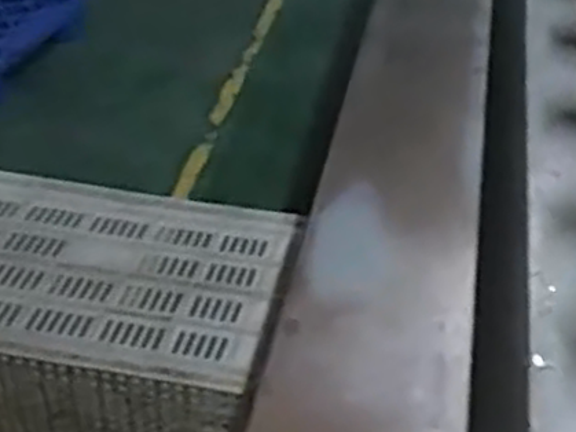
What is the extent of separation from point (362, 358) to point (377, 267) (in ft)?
0.516

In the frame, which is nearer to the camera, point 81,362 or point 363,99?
point 81,362

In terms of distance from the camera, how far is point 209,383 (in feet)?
4.675

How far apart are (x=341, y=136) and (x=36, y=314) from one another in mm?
546

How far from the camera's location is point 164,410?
1.472 m

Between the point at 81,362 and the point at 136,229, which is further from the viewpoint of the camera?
the point at 136,229

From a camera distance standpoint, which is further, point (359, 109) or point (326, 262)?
point (359, 109)

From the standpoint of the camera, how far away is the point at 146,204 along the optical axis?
1.737m

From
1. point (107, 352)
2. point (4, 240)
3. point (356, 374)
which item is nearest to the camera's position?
point (356, 374)

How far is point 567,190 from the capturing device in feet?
3.685

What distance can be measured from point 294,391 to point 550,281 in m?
0.315

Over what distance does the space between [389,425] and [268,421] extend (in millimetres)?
132

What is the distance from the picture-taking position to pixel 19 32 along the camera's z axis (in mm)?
2827

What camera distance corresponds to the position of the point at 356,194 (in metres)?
1.379

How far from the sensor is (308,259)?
1.303 metres

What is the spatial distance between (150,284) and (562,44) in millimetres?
717

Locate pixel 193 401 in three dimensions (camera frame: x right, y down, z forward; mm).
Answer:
(-137, 268, 1450)

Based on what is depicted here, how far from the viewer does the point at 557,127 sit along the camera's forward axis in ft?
4.006

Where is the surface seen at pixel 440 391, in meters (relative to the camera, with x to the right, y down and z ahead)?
(0.176, 0.202, 1.132)

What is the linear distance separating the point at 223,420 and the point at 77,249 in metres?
0.382

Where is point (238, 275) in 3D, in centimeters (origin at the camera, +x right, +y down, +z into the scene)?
(-7.8, 9.5, 159.2)

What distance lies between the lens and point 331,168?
1590mm

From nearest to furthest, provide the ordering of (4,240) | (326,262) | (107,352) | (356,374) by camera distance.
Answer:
(356,374) → (326,262) → (107,352) → (4,240)
